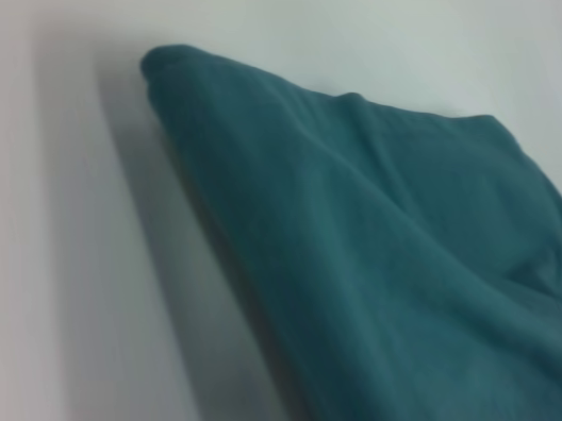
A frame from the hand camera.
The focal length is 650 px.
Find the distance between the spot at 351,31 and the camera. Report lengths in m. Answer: 0.35 metres.
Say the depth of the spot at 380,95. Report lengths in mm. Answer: 352 millimetres.
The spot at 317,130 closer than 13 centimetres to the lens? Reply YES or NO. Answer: NO.
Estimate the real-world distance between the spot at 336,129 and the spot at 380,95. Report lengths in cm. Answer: 5 centimetres.
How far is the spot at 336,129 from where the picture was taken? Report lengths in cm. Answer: 31 centimetres.
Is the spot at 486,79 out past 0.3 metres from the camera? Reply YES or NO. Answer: YES.
